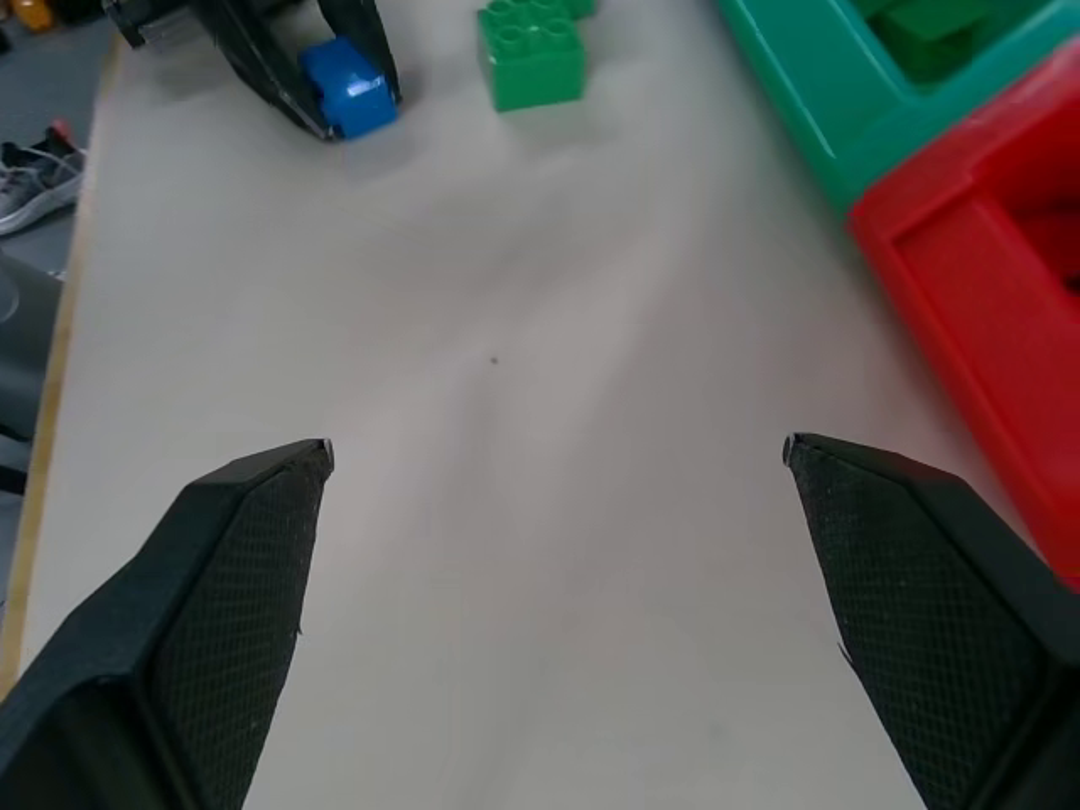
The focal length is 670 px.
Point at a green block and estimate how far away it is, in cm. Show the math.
Position in the image: (534, 58)
Endpoints: (481, 58), (581, 43)
Size in pixels = √((581 − 481)² + (58 − 43)²) = 101 px
True size ≈ 3.3 cm
Distance = focal length × true size / size in pixels = 670 × 3.3 / 101 = 21.9 cm
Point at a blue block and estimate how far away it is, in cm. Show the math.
Position in the image: (358, 102)
Endpoints: (329, 40), (371, 131)
Size in pixels = √((371 − 329)² + (131 − 40)²) = 100 px
True size ≈ 3.2 cm
Distance = focal length × true size / size in pixels = 670 × 3.2 / 100 = 21.4 cm
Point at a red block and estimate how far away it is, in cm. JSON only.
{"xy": [969, 232], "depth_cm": 14.9}
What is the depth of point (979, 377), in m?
0.147
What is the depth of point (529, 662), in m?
0.149
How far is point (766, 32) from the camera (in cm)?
19.8
